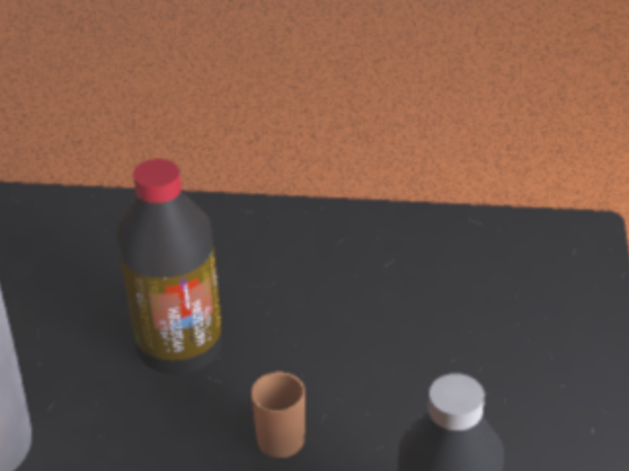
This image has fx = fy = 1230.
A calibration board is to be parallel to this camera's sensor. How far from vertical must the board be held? 41 degrees
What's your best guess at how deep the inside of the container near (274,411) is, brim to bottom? 0.04 metres
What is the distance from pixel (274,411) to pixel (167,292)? 0.11 metres
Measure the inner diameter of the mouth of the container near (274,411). 0.03 metres
